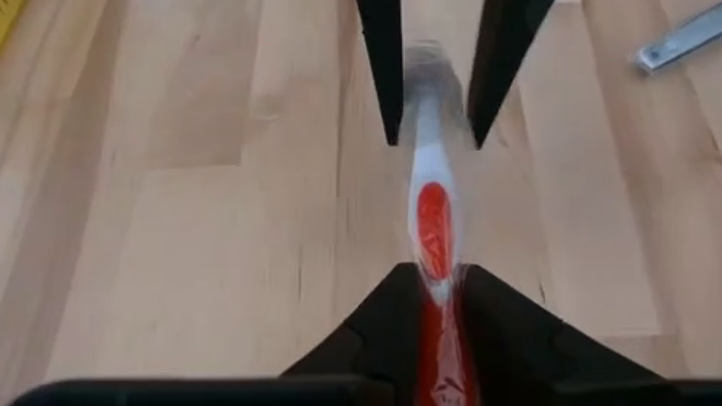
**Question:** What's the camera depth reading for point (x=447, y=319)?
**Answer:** 9.3 cm

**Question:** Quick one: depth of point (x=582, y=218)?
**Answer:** 20.4 cm

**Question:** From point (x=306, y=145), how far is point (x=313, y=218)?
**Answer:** 3.9 cm

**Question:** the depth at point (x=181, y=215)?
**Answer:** 21.9 cm

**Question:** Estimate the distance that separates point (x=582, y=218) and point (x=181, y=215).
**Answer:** 18.0 cm

